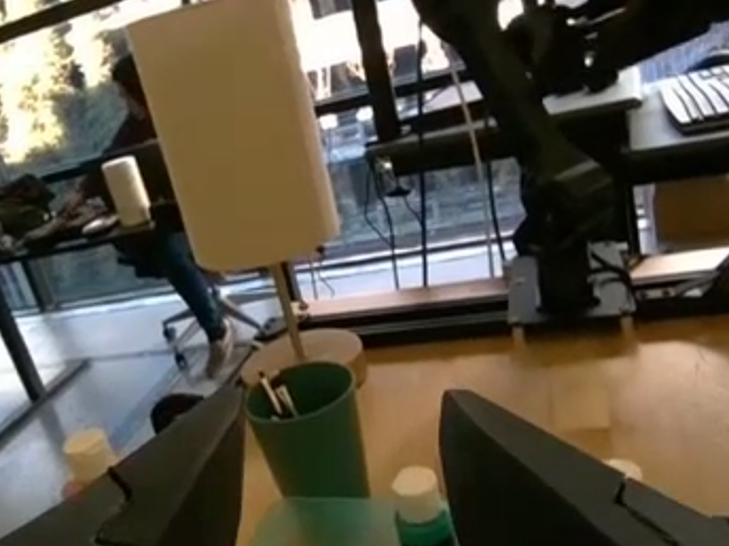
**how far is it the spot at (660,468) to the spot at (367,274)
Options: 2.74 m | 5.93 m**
2.74 m

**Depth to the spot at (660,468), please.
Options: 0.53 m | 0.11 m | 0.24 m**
0.53 m

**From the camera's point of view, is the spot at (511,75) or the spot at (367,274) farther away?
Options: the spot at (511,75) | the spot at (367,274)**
the spot at (367,274)

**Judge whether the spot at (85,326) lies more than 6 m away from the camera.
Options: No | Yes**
No

